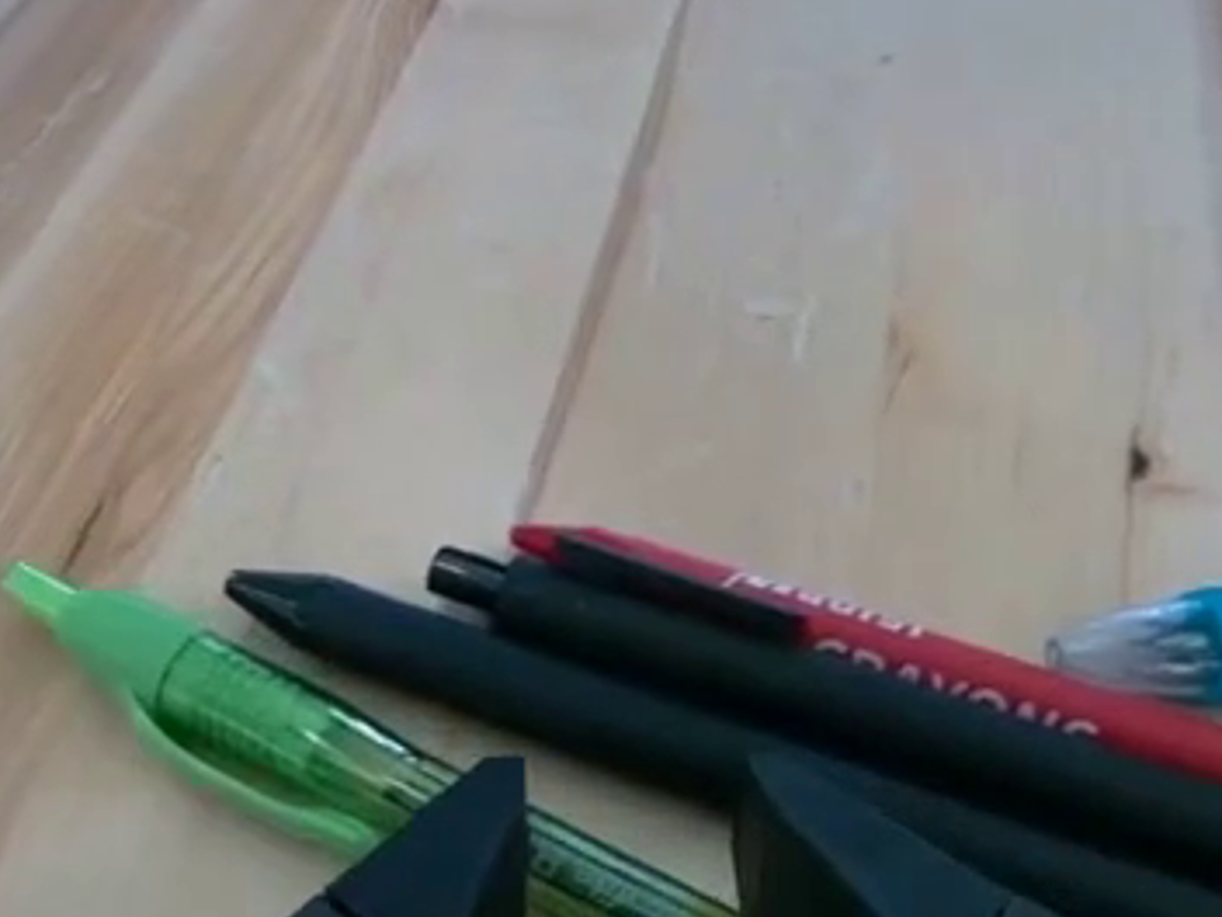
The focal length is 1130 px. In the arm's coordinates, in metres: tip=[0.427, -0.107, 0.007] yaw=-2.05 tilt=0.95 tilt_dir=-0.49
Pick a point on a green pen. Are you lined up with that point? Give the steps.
Green pen: pixel (324, 741)
Going straight down, the gripper lands at: (632, 838)
Offset right in the image ≈ -0.032 m
Offset up in the image ≈ 0.009 m
Image right, in the arm's axes = (cos(yaw), sin(yaw)) = (cos(-2.05), sin(-2.05)) = (-0.461, -0.887)
Image up, in the arm's axes = (-sin(yaw), cos(yaw)) = (0.887, -0.461)
Move = offset right × image right + offset up × image up = -0.032 × (-0.461, -0.887) + 0.009 × (0.887, -0.461) = (0.023, 0.024) m
Goal = tip + move = (0.427, -0.107) + (0.023, 0.024) = (0.450, -0.083) m
Length of the move = √(0.023² + 0.024²) = 0.033 m
Lined up (within 0.02 m)? 0.033 ≥ 0.02, so no
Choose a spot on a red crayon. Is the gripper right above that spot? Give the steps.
Red crayon: pixel (939, 658)
Going straight down, the gripper lands at: (632, 838)
Offset right in the image ≈ 0.033 m
Offset up in the image ≈ 0.018 m
Image right, in the arm's axes = (cos(yaw), sin(yaw)) = (cos(-2.05), sin(-2.05)) = (-0.461, -0.887)
Image up, in the arm's axes = (-sin(yaw), cos(yaw)) = (0.887, -0.461)
Move = offset right × image right + offset up × image up = 0.033 × (-0.461, -0.887) + 0.018 × (0.887, -0.461) = (0.001, -0.038) m
Goal = tip + move = (0.427, -0.107) + (0.001, -0.038) = (0.428, -0.145) m
Length of the move = √(0.001² + (-0.038)²) = 0.038 m
Lined up (within 0.02 m)? 0.038 ≥ 0.02, so no
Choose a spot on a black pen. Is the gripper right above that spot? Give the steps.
Black pen: pixel (810, 731)
Going straight down, the gripper lands at: (632, 838)
Offset right in the image ≈ 0.019 m
Offset up in the image ≈ 0.011 m
Image right, in the arm's axes = (cos(yaw), sin(yaw)) = (cos(-2.05), sin(-2.05)) = (-0.461, -0.887)
Image up, in the arm's axes = (-sin(yaw), cos(yaw)) = (0.887, -0.461)
Move = offset right × image right + offset up × image up = 0.019 × (-0.461, -0.887) + 0.011 × (0.887, -0.461) = (0.001, -0.022) m
Goal = tip + move = (0.427, -0.107) + (0.001, -0.022) = (0.428, -0.129) m
Length of the move = √(0.001² + (-0.022)²) = 0.022 m
Lined up (within 0.02 m)? 0.022 ≥ 0.02, so no
